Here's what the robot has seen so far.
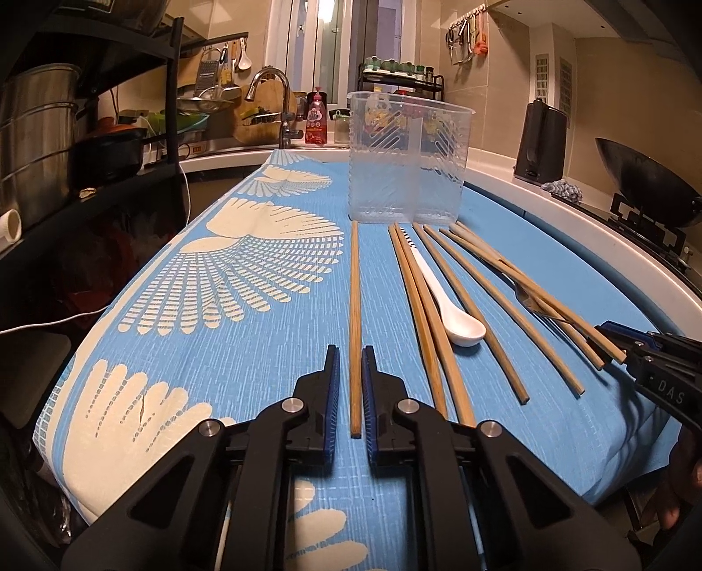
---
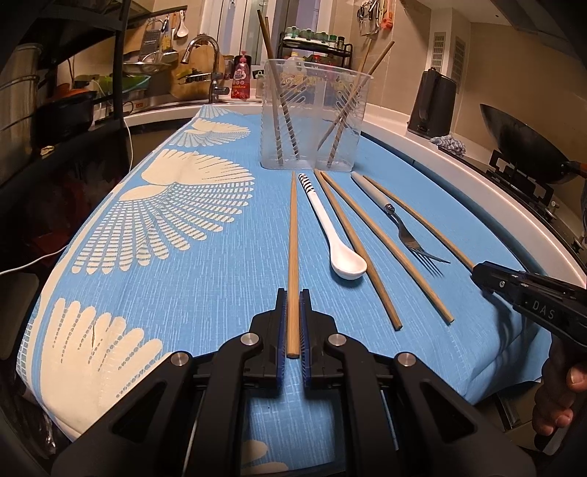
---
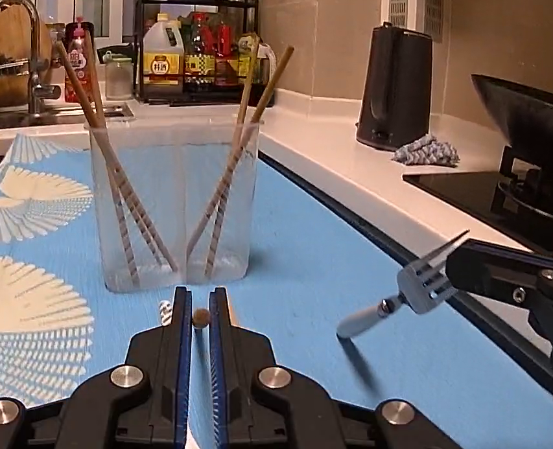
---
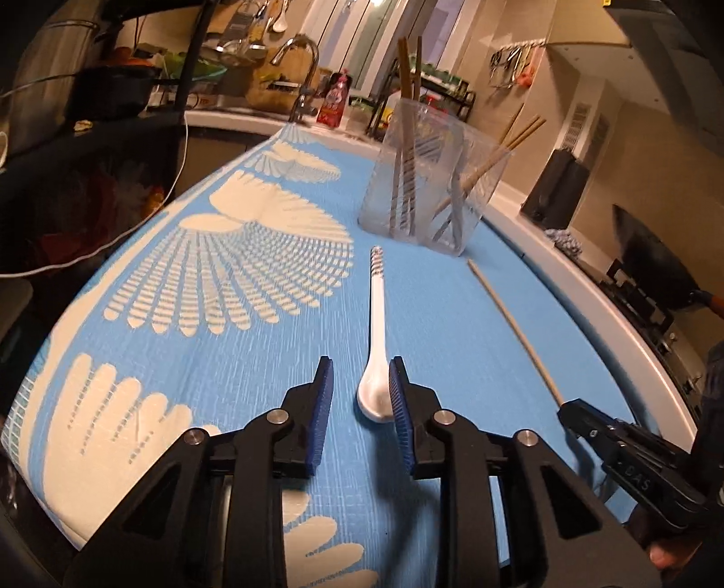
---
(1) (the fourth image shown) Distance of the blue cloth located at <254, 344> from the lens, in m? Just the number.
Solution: 0.135
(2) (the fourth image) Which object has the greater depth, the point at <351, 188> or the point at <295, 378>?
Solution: point at <351, 188>
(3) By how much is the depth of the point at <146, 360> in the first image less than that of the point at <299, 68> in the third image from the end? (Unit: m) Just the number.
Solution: 0.117
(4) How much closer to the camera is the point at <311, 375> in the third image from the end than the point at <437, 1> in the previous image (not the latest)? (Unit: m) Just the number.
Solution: 0.849
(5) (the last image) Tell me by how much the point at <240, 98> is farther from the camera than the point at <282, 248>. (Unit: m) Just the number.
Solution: 0.727
